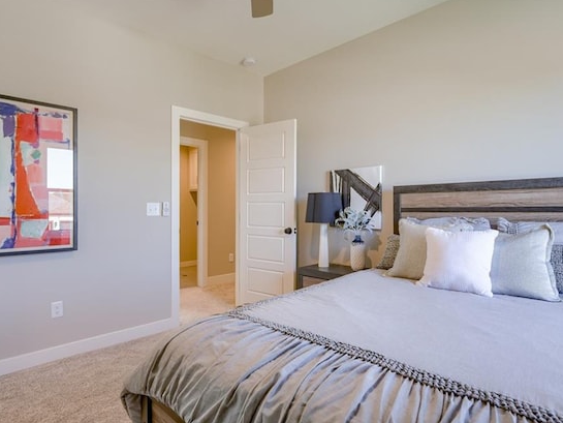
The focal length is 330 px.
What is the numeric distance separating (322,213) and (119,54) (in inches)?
89.4

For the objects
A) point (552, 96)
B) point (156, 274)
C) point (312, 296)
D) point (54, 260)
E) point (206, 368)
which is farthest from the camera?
point (156, 274)

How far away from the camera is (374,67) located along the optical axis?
308cm

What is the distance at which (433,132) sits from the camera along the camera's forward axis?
2.70m

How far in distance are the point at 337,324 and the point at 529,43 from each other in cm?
240

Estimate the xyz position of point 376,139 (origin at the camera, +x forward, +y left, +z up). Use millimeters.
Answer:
(3059, -882, 668)

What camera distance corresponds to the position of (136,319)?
310 cm

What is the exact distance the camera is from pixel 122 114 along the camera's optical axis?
2.99 m

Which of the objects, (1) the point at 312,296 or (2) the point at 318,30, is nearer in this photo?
(1) the point at 312,296

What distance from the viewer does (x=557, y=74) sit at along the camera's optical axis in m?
2.14

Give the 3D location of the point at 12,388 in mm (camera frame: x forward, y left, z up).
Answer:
(2206, 1722, -1136)

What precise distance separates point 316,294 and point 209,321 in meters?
0.59

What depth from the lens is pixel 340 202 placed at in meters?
3.22

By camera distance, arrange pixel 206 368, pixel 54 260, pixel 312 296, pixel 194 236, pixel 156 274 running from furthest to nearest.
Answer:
pixel 194 236 → pixel 156 274 → pixel 54 260 → pixel 312 296 → pixel 206 368

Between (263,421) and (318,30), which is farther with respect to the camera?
(318,30)

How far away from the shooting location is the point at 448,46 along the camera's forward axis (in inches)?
103

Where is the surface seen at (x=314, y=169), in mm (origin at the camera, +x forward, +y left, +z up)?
(3586, -360, 456)

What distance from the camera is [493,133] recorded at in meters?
2.39

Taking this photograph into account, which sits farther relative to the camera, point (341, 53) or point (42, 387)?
point (341, 53)

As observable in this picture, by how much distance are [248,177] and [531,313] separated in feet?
9.77

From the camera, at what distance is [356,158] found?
3210 millimetres

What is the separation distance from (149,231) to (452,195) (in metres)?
2.66

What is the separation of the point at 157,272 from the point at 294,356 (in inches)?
102
